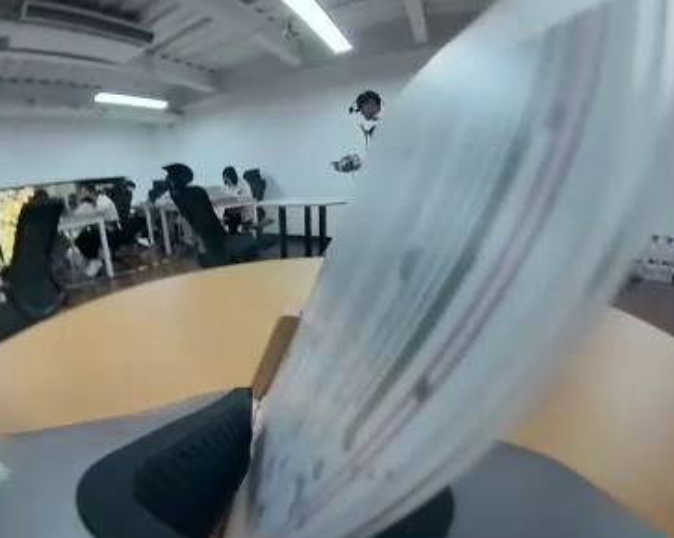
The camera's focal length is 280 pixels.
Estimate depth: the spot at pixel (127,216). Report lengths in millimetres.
2919 mm
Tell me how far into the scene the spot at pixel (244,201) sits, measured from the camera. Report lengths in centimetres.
358.7 cm
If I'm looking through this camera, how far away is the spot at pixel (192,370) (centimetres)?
29.1 cm
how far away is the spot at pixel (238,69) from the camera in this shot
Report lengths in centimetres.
391.2 cm
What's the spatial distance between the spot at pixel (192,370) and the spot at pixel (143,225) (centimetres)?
510.1 cm
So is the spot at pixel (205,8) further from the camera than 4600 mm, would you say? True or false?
False
